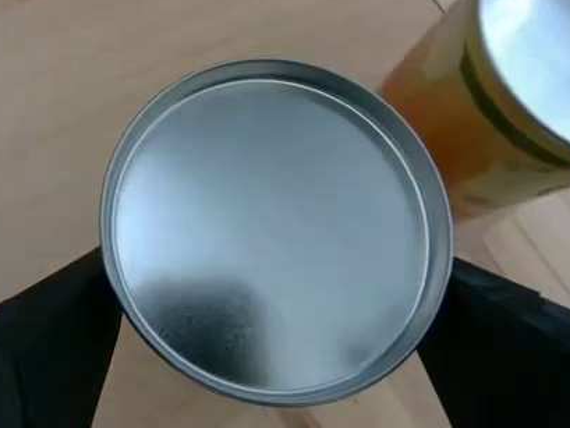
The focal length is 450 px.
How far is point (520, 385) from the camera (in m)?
0.07
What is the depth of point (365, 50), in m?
0.22
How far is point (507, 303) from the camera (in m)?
0.07
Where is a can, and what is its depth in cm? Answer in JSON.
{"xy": [276, 219], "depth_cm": 8.3}
